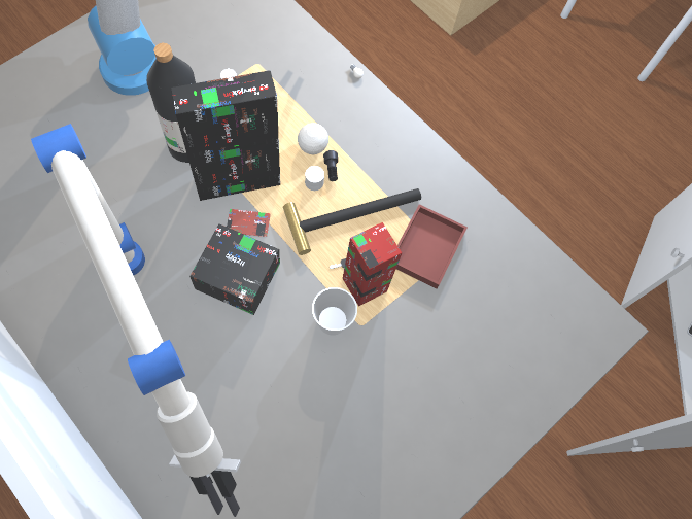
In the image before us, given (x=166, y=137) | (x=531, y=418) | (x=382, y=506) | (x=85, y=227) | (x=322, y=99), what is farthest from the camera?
(x=322, y=99)

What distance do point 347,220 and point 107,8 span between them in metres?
0.63

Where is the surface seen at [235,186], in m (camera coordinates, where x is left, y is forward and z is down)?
(0.229, 1.379, -0.150)

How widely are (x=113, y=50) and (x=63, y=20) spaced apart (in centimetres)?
134.4

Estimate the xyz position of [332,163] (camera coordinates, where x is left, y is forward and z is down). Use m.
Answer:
(0.030, 1.423, -0.204)

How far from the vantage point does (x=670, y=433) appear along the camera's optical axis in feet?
5.20

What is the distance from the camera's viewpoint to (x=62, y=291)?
1.30m

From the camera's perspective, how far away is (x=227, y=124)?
1.17 metres

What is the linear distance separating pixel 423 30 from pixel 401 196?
1.38 meters

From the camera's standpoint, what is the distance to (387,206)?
1.40 metres

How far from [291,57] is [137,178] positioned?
459 mm

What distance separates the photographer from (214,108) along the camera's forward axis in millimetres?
1118

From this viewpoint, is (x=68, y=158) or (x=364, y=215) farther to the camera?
(x=364, y=215)

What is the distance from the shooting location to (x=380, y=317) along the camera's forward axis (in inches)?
52.31

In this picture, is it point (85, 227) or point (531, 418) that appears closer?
point (85, 227)

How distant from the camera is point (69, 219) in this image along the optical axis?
4.459ft

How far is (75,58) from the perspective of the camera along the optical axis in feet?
4.96
